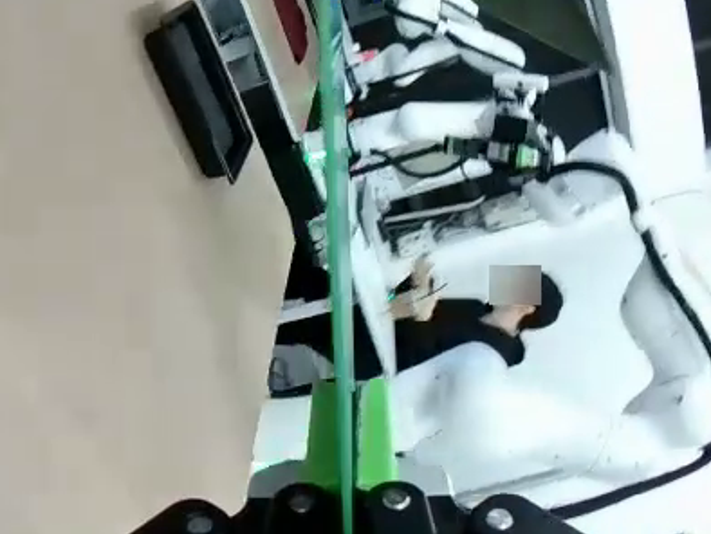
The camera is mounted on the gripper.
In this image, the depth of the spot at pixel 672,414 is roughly 33.7 in.
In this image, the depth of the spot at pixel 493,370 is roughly 35.5 in.
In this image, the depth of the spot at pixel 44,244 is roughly 14.4 in.
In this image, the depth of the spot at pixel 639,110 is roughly 163.0 in.
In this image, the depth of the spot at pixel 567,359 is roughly 140.6 in.
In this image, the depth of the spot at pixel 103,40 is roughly 19.8 in.
